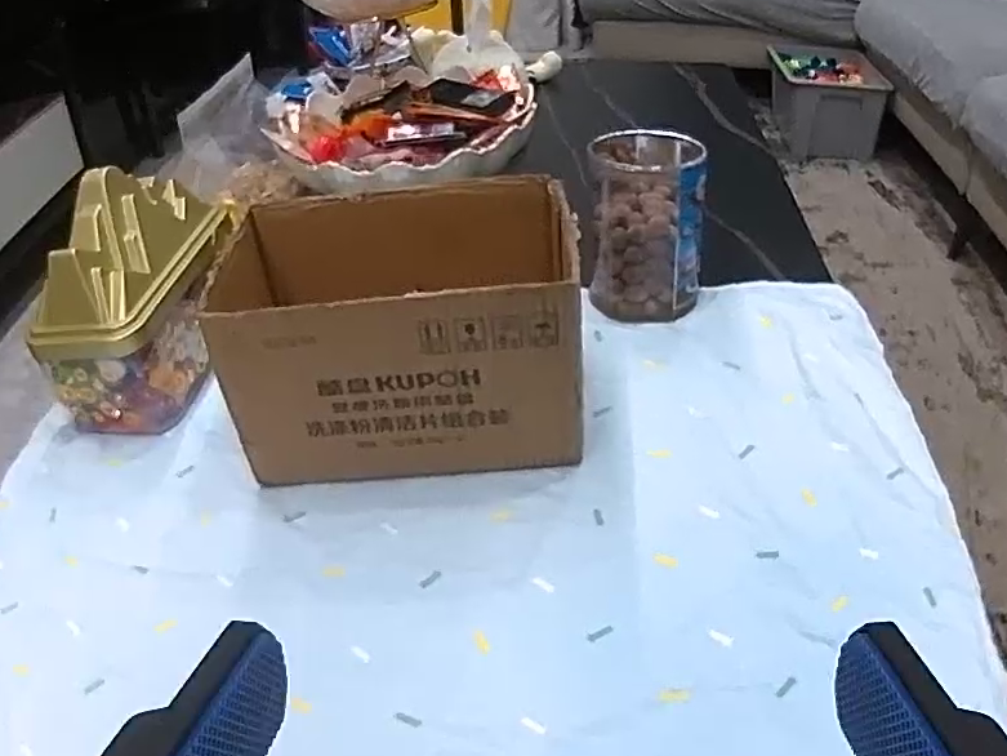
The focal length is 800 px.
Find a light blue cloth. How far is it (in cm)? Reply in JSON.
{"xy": [473, 627], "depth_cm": 45.3}
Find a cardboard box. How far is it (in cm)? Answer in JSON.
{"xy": [409, 342], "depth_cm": 46.5}
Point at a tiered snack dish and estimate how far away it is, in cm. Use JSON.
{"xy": [409, 136], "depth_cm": 73.0}
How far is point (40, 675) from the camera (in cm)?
41.6
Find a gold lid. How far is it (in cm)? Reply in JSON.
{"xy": [125, 316], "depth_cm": 53.4}
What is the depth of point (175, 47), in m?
1.933
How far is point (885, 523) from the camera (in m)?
0.492
